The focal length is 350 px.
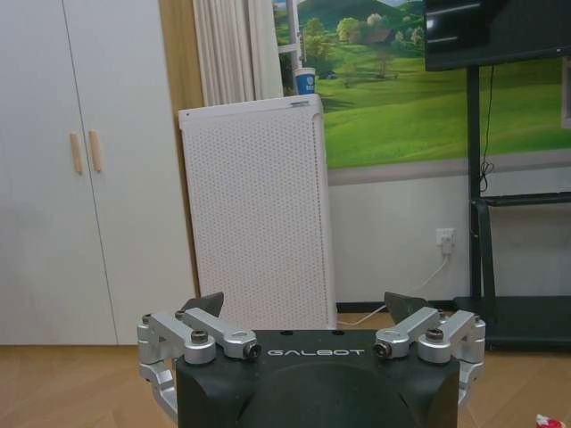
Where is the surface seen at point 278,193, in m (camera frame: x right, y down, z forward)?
(-0.027, -0.098, 1.359)

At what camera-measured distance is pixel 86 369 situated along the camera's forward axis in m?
1.52

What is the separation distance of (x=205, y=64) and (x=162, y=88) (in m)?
0.40

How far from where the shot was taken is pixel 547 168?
1.63 m

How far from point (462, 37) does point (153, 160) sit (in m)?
1.33

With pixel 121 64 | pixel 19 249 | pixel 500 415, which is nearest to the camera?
pixel 500 415

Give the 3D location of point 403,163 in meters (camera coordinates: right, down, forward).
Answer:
(0.581, -0.270, 1.732)

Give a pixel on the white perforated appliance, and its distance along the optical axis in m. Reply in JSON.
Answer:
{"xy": [259, 214], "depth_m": 1.385}

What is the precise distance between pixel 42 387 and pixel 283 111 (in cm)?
146.6

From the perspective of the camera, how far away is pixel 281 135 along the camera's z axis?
132.5 centimetres

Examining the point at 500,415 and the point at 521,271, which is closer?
the point at 500,415

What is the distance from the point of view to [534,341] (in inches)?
51.54

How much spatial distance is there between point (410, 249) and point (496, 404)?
2.650 ft

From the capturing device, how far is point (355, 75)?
1.71 metres

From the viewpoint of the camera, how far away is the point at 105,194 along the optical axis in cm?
146.6

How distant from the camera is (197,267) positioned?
1.47 metres

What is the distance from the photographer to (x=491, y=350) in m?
1.40

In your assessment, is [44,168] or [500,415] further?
[44,168]
